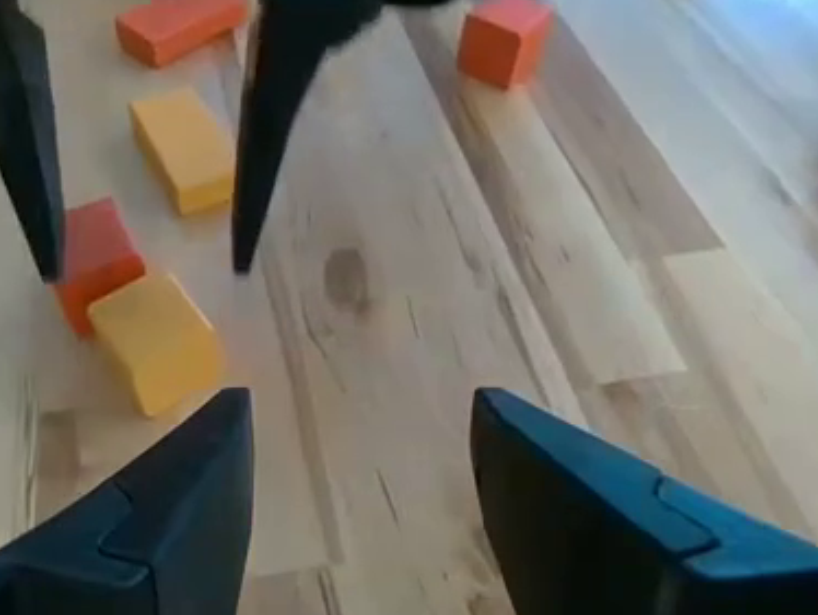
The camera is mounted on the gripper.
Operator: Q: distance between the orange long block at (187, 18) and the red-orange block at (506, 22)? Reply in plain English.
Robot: The actual distance between the orange long block at (187, 18) and the red-orange block at (506, 22) is close to 5.9 in.
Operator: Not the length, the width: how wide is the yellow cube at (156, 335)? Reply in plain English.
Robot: Edge to edge, the yellow cube at (156, 335) spans 1.2 in.
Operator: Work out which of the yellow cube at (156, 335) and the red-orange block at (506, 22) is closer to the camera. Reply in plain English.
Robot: Of the two, the yellow cube at (156, 335) and the red-orange block at (506, 22), the one nearest the camera is the yellow cube.
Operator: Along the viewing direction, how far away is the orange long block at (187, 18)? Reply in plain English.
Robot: In camera coordinates, the orange long block at (187, 18) has a depth of 13.6 in.
